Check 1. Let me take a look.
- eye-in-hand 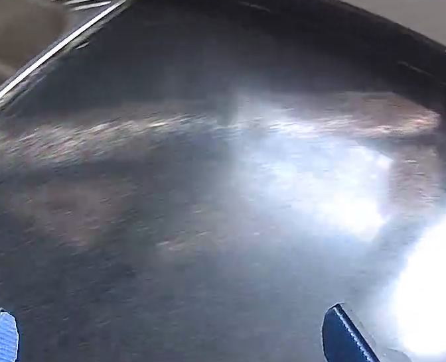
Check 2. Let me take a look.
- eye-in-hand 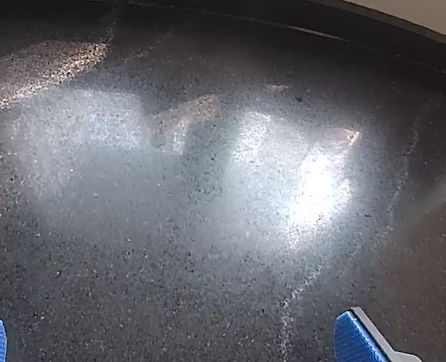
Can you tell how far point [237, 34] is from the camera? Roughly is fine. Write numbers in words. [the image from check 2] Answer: thirty-nine centimetres
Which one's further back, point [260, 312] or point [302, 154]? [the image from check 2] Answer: point [302, 154]
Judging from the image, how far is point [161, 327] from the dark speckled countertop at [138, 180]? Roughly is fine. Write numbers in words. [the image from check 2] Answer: eleven centimetres
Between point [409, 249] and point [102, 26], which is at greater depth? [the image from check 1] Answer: point [102, 26]
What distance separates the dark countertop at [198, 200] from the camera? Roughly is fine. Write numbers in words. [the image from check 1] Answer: thirty-one centimetres
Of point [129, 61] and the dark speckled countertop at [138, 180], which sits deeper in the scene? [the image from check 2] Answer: point [129, 61]
